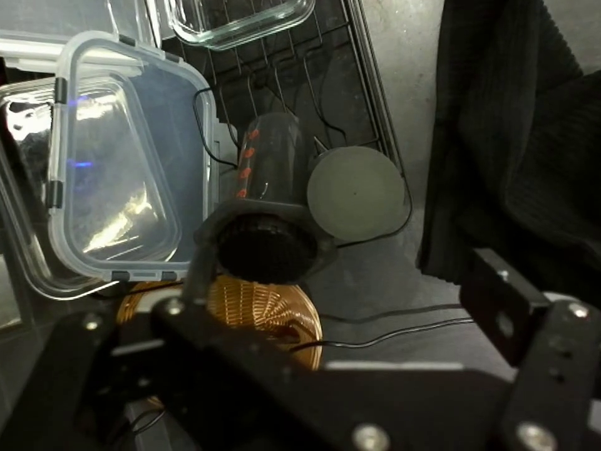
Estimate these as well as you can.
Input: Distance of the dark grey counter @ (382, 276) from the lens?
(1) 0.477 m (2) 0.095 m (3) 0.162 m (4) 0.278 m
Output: 1
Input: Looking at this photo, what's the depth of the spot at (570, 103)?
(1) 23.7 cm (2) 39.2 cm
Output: 2
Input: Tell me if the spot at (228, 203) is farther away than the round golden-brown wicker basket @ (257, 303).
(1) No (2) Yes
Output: 1
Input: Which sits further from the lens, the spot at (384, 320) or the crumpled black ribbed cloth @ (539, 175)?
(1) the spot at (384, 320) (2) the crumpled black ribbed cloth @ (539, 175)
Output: 1
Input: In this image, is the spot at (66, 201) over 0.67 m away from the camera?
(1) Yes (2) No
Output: 2
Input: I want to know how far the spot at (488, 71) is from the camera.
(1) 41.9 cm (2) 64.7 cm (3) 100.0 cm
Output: 1
